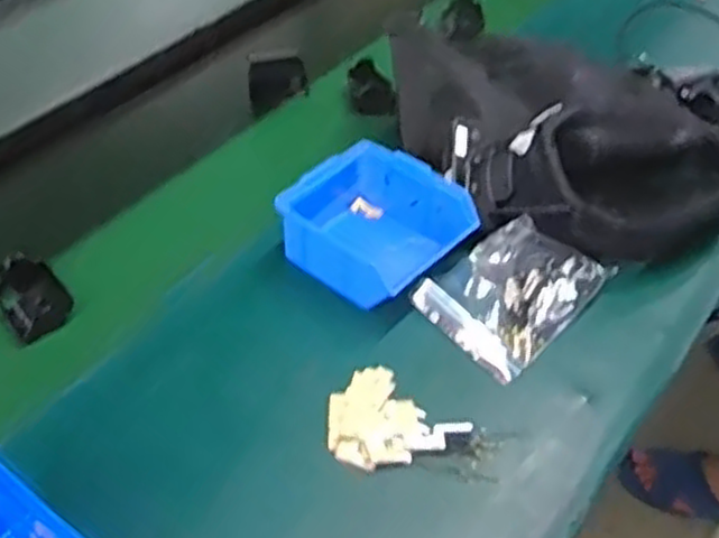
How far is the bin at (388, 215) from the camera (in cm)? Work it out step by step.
Endpoints: (300, 271), (428, 166)
Physical size ≈ 15.0 cm
Size in pixels = √((428 − 300)² + (271 − 166)²) = 166 px
Focal length ≈ 830 px
Depth = focal length × physical size / size in pixels = 830 × 15.0 / 166 = 75.0 cm
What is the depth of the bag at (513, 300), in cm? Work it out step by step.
Endpoints: (568, 247), (464, 353)
Physical size ≈ 12.9 cm
Size in pixels = √((568 − 464)² + (353 − 247)²) = 148 px
Depth = focal length × physical size / size in pixels = 830 × 12.9 / 148 = 72.3 cm
